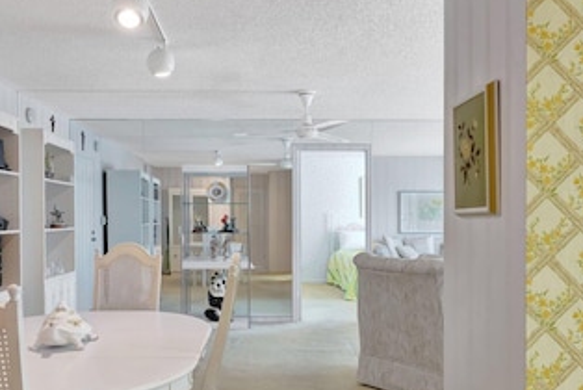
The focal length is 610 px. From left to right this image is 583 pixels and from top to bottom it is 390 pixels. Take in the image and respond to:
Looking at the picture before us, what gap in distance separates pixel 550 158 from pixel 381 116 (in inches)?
198

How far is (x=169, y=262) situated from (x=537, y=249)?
30.5ft

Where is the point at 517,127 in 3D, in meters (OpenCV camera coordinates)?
(0.76, -0.23, 2.17)

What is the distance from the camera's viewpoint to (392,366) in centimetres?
427

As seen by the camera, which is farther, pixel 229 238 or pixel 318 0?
pixel 229 238

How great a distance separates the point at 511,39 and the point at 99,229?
660 centimetres

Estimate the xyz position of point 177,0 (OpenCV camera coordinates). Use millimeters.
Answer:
(-618, -1035, 3340)

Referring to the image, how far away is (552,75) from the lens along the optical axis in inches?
83.1

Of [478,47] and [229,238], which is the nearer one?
[478,47]

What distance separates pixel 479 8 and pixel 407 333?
234 cm

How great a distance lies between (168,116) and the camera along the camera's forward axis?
685 cm

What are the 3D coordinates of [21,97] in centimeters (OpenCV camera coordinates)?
(-255, -91, 571)

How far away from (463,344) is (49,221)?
3.69 metres

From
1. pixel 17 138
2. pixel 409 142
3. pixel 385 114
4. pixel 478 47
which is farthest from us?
pixel 409 142

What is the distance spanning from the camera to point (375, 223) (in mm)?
10351

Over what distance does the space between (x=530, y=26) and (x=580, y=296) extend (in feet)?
2.96

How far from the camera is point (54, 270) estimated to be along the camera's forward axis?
196 inches

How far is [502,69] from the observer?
2.31 m

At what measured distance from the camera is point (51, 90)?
555 centimetres

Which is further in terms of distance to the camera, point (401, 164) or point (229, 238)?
point (401, 164)

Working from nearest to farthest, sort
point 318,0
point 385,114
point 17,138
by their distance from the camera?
point 318,0 < point 17,138 < point 385,114

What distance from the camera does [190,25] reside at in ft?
12.3

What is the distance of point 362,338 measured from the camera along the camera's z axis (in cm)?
454
